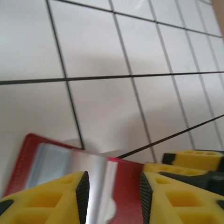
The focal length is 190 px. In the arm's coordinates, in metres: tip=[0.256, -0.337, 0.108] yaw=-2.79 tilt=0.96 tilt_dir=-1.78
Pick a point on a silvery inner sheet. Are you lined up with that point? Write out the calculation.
Silvery inner sheet: at (62, 161)
Where the gripper would land if lowered vertically: (50, 176)
Offset right in the picture ≈ 0.009 m
Offset up in the picture ≈ 0.014 m
Picture right, in the arm's axes = (cos(yaw), sin(yaw)) = (cos(-2.79), sin(-2.79)) = (-0.939, -0.344)
Picture up, in the arm's axes = (-sin(yaw), cos(yaw)) = (0.344, -0.939)
Move = offset right × picture right + offset up × picture up = 0.009 × (-0.939, -0.344) + 0.014 × (0.344, -0.939) = (-0.004, -0.016) m
Target = tip + move = (0.256, -0.337) + (-0.004, -0.016) = (0.252, -0.353) m
Length of the move = √((-0.004)² + (-0.016)²) = 0.016 m
Lined up (within 0.02 m)? 0.016 < 0.02, so yes
